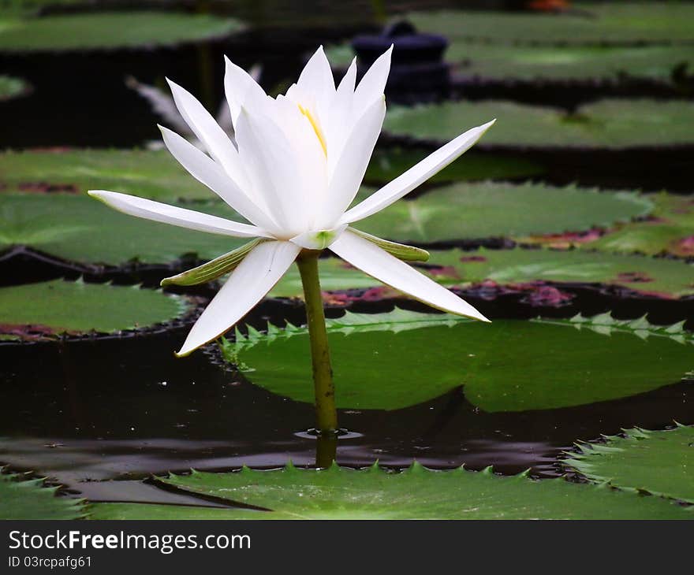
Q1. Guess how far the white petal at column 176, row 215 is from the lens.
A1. 62.4 cm

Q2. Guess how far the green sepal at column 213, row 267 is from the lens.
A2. 62.2 cm

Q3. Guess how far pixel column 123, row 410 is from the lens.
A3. 70.3 cm

